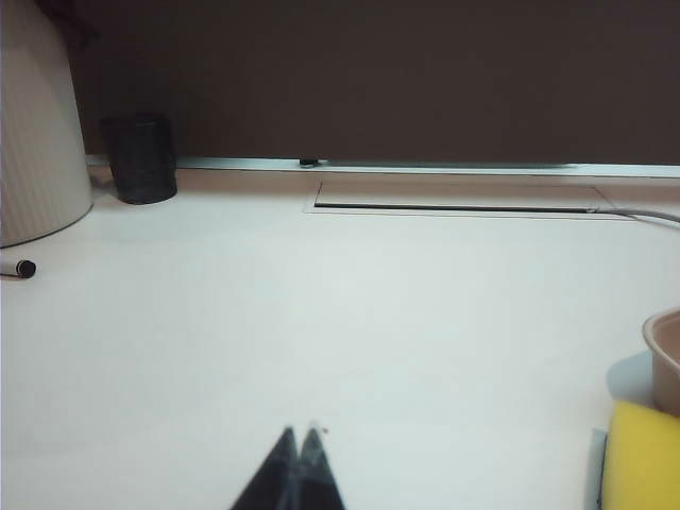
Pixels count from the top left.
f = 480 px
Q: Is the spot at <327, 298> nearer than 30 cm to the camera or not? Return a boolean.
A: False
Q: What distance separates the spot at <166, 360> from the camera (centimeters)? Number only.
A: 35.2
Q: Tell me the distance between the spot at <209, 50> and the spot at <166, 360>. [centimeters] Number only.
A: 44.9
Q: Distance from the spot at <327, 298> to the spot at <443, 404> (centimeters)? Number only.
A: 14.8
